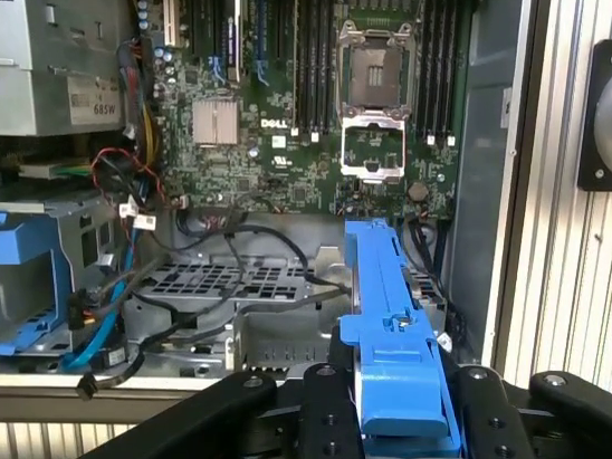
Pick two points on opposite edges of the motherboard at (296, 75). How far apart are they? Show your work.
Physical size ≈ 31.8 cm
Edge pixels: (151, 75), (467, 75)
Size in pixels = 467 - 151 = 316 px
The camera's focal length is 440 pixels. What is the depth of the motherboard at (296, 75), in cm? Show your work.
Distance from the camera = focal length * physical size / size in pixels = 440 * 31.8 / 316 = 44.3 cm
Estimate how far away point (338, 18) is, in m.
0.43
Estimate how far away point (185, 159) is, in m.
0.46
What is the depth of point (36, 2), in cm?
29.8
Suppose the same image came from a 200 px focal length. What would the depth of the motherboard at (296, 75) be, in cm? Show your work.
Distance from the camera = focal length * physical size / size in pixels = 200 * 31.8 / 316 = 20.1 cm
